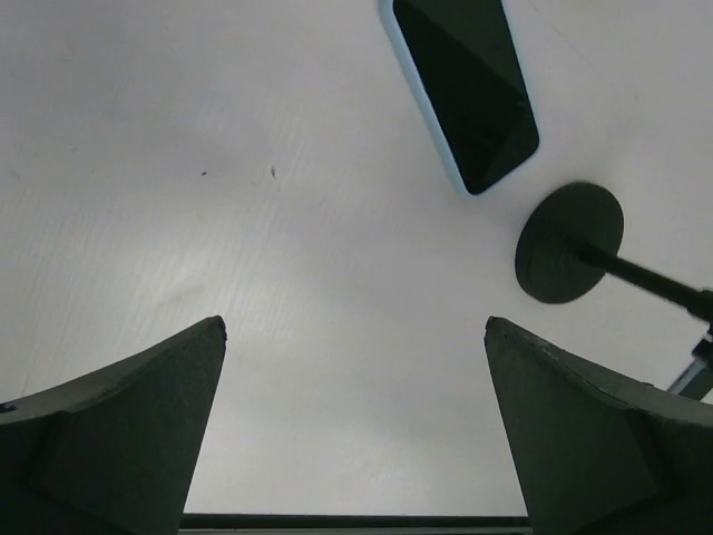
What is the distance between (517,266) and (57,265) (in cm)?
33.2

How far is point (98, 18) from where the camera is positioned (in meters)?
0.205

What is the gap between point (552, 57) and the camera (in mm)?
311

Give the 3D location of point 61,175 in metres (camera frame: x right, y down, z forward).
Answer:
(-0.153, -0.051, 0.223)

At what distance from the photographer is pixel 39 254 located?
0.233 meters

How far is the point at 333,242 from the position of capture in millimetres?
300

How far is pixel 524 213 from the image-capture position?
1.174 ft

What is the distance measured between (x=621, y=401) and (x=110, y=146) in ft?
0.814

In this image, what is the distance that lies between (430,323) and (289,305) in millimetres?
125

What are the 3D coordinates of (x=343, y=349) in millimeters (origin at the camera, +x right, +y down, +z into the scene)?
(-12, 58, 339)

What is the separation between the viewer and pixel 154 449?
0.098 metres

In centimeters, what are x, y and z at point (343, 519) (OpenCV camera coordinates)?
(-1.5, 23.8, 42.2)

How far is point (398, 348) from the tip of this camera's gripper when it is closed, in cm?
21.8

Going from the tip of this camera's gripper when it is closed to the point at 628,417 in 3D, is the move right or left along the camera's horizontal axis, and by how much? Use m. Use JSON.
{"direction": "right", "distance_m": 0.045}

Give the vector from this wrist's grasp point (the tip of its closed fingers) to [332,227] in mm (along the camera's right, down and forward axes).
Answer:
(-16, -48, 146)

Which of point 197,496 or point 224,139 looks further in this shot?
point 197,496

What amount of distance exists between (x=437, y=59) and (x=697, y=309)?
239 mm

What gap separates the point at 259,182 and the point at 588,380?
0.219m

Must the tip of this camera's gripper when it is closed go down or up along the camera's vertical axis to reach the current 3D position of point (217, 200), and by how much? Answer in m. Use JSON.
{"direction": "up", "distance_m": 0.061}

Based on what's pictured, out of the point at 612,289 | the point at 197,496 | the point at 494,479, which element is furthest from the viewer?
the point at 494,479

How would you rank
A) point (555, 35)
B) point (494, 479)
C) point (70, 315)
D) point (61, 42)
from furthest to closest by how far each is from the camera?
point (494, 479) > point (555, 35) > point (70, 315) > point (61, 42)

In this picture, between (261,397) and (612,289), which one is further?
(612,289)

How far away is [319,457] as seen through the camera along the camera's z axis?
0.374m

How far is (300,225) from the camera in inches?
11.23

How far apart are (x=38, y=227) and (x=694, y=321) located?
2.210 feet

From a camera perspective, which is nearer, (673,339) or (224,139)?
(224,139)

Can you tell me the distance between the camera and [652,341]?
0.520 meters
